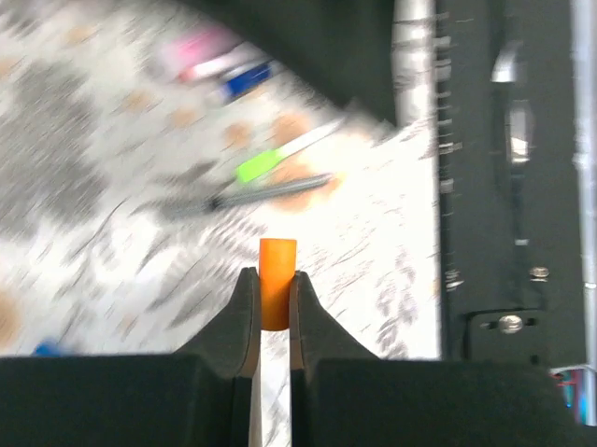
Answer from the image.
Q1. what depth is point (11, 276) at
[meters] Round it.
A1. Approximately 0.28 m.

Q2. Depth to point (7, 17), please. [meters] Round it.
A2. Its depth is about 0.28 m.

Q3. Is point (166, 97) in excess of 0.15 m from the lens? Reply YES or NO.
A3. YES.

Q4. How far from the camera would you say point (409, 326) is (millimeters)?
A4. Point (409, 326) sits about 321 mm away.

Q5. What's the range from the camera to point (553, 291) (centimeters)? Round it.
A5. Maybe 34 cm.

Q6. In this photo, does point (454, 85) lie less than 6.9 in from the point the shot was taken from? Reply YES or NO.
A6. NO.

